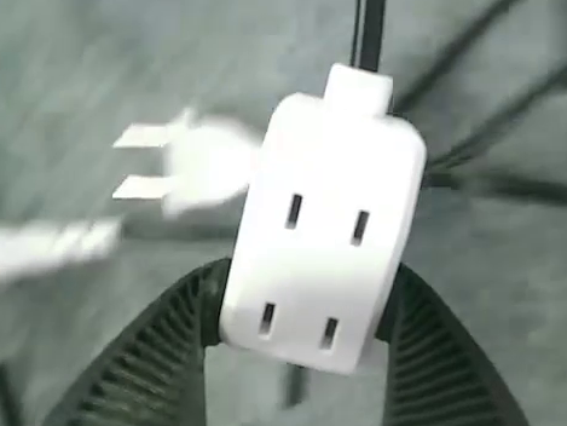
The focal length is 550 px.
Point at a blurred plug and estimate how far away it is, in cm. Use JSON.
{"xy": [189, 161], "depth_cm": 16.1}
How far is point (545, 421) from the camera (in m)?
0.142
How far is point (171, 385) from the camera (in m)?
0.088
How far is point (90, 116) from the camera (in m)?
0.165
